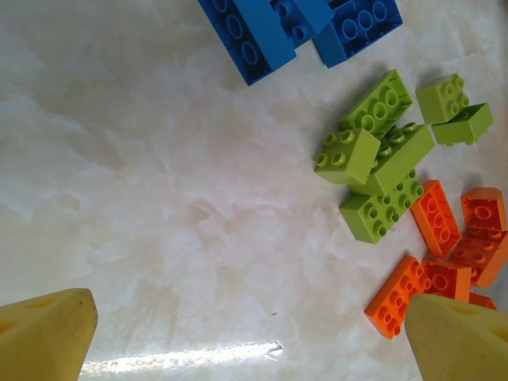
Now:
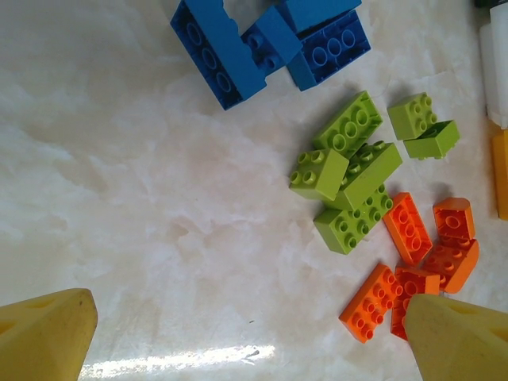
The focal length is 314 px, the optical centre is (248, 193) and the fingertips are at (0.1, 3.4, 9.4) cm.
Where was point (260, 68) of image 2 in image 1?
[290, 38]
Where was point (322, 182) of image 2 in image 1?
[353, 163]
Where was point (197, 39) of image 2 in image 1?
[221, 4]
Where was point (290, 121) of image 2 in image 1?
[315, 101]
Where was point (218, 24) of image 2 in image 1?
out of view
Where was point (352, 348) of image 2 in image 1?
[378, 344]
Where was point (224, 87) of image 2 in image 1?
[249, 59]
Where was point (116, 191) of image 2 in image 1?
[133, 169]
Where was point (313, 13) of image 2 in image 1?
out of view
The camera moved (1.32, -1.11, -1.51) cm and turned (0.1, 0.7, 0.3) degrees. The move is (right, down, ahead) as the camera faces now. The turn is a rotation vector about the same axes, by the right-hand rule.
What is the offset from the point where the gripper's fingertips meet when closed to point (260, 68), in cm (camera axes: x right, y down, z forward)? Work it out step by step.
In image 1: (290, 38)
Lens distortion: small
Without the rotation = (290, 38) rotated by (-0.1, -0.7, -0.3) degrees = (285, 39)
Parallax in y = 39 - 68 = -29 px
Pixels from centre = 39 - 193 = -154 px
Depth = (focal length · move down - pixels from centre · move ahead) / parallax = (314 · (-1.11) - (-154) · (-1.51)) / (-29) = (-348.54 - 232.54) / (-29) = -581.08 / (-29) = 20.0 cm
Right of the camera = (x - centre x) · depth / focal length = (260 - 248) · 20.0 / 314 = 0.8 cm
Down from the camera = (y - centre y) · depth / focal length = (68 - 193) · 20.0 / 314 = -8.0 cm
From the fingertips = (right, down, depth) - fingertips = (0.8, -8.0, 20.0) - (0.1, 3.4, 9.4) = (0.7, -11.4, 10.6) cm
Between the fingers? no
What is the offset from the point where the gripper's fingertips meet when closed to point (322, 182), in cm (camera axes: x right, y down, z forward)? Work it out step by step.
In image 1: (353, 163)
Lens distortion: small
Without the rotation = (353, 163) rotated by (-0.1, -0.7, -0.3) degrees = (349, 163)
Parallax in x = 349 - 322 = 27 px
Pixels from centre = 349 - 248 = 101 px
Depth = (focal length · move right - pixels from centre · move ahead) / parallax = (314 · 1.32 - 101 · (-1.51)) / 27 = (414.48 - (-152.51)) / 27 = 566.99 / 27 = 21.0 cm
Right of the camera = (x - centre x) · depth / focal length = (322 - 248) · 21.0 / 314 = 4.9 cm
Down from the camera = (y - centre y) · depth / focal length = (182 - 193) · 21.0 / 314 = -0.7 cm
From the fingertips = (right, down, depth) - fingertips = (4.9, -0.7, 21.0) - (0.1, 3.4, 9.4) = (4.8, -4.1, 11.6) cm
Between the fingers? no
